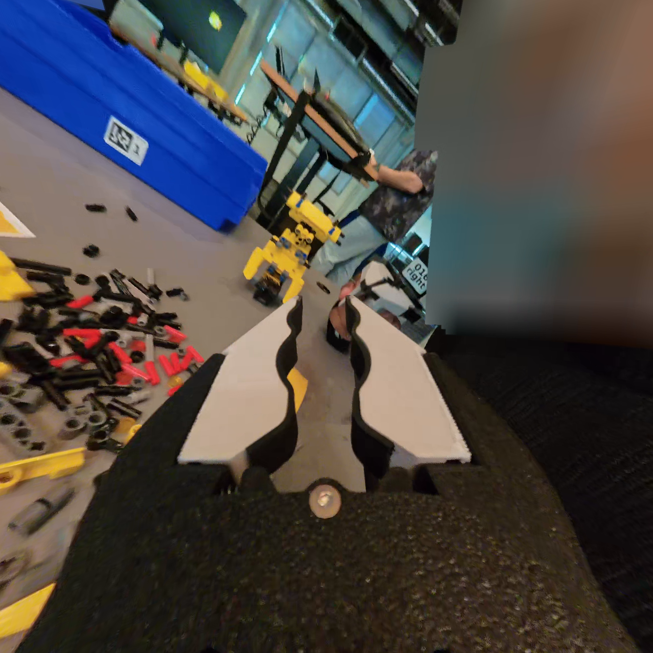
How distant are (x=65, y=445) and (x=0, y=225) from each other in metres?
0.160

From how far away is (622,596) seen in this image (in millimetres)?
141

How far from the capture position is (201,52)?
4.431 meters

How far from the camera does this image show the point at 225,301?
282 mm

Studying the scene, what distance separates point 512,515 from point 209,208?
1.387 feet

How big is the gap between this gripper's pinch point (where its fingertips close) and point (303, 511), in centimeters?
11.3

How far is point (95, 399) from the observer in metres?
0.134

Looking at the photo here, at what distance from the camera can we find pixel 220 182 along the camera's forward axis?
1.159 ft

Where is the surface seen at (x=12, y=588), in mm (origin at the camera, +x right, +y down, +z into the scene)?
(-99, 82, 86)

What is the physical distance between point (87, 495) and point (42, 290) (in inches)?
4.93

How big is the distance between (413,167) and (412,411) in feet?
6.001

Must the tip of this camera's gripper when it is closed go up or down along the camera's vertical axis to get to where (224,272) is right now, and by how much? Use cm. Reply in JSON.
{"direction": "up", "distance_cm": 4.8}

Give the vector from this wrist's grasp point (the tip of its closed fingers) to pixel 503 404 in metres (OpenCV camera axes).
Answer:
(0.157, 0.084, 0.090)

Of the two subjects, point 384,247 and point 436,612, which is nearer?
point 436,612

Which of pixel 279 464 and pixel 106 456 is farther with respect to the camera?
pixel 106 456

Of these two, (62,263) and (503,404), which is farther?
(503,404)

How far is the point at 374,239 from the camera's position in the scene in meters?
1.820

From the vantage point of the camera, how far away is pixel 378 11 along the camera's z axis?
3.732 m

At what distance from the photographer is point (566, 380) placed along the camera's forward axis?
0.217m

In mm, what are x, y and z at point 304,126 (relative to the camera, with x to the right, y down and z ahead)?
(-116, -1040, 1423)

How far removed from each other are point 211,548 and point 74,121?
0.462 metres

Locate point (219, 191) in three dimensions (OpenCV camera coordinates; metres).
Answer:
(-0.141, -0.177, 0.360)

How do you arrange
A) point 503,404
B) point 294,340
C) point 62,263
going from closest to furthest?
1. point 294,340
2. point 62,263
3. point 503,404

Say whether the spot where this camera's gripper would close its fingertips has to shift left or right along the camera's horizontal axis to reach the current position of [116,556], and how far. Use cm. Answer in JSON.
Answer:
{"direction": "left", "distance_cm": 3.7}

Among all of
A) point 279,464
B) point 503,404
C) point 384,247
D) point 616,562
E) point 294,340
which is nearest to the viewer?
point 279,464

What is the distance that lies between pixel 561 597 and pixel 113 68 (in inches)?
18.44

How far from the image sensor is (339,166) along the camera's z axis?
6.272 ft
